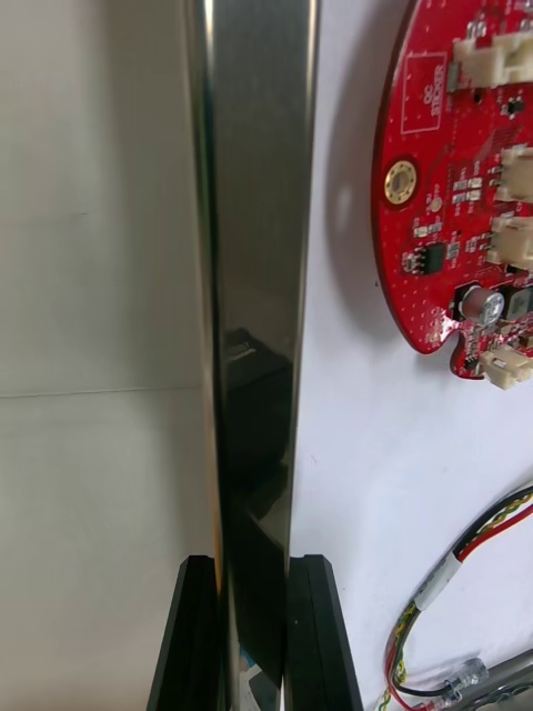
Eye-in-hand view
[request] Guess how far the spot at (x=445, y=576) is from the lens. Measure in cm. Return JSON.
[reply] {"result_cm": 18.7}
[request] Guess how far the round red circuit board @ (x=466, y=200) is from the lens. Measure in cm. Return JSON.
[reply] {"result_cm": 10.0}
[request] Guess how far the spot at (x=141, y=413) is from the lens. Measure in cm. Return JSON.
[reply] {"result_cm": 11.8}
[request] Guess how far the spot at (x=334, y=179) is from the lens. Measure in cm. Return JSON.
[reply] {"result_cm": 10.1}
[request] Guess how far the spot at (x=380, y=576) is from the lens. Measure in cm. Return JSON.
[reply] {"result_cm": 18.2}
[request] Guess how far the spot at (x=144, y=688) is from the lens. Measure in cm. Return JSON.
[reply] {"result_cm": 17.8}
